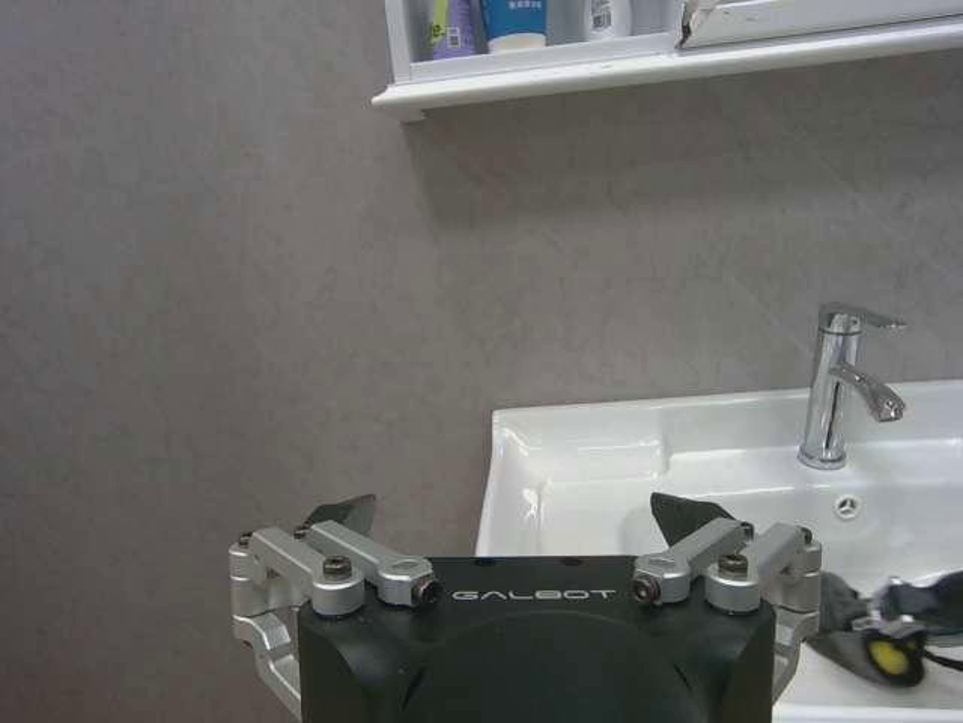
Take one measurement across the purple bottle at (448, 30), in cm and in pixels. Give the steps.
True size ≈ 4.3 cm
Edges: (431, 30), (473, 30)
Size in pixels = 473 − 431 = 42 px
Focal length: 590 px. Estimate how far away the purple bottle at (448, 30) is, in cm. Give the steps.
Depth = focal length × true size / size in pixels = 590 × 4.3 / 42 = 60.4 cm
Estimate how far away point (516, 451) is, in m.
0.752
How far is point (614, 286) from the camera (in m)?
0.736
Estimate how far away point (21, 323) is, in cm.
81.7
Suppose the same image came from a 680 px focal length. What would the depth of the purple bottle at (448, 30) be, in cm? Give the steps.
Depth = focal length × true size / size in pixels = 680 × 4.3 / 42 = 69.6 cm
